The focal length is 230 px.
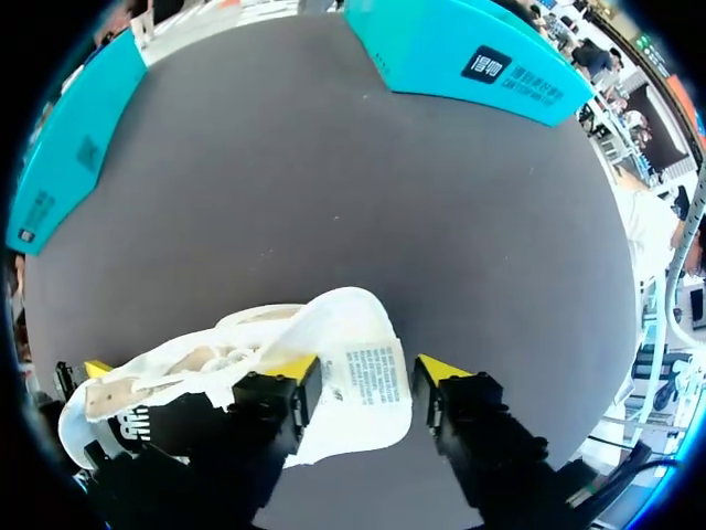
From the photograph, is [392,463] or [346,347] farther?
[392,463]

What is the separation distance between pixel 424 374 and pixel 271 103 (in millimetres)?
268

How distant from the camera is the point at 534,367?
0.198m

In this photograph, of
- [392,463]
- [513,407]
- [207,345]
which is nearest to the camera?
[207,345]

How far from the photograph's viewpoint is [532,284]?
0.209 m

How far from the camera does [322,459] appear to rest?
0.147 metres

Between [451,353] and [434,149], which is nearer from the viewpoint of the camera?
[451,353]

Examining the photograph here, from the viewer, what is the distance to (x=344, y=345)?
0.115m

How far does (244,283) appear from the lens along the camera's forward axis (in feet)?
0.515

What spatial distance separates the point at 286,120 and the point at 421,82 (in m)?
0.157

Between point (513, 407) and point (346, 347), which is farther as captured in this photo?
point (513, 407)

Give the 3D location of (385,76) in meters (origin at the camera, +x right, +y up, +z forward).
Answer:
(0.020, 0.230, 0.202)

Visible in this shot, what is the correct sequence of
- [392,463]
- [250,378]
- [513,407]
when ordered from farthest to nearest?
1. [513,407]
2. [392,463]
3. [250,378]

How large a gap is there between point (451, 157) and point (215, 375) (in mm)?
266

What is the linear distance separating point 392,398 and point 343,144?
0.201 metres

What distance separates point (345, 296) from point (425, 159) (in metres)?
0.161

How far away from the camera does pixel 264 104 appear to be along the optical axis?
0.178m

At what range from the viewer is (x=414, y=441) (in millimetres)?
164

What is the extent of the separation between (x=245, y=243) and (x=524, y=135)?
1.283ft

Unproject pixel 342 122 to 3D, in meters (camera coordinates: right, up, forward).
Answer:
(-0.025, 0.144, 0.190)

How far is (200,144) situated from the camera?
160 millimetres

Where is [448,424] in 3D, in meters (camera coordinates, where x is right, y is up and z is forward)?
(0.028, -0.053, 0.065)

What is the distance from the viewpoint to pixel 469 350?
7.24 inches
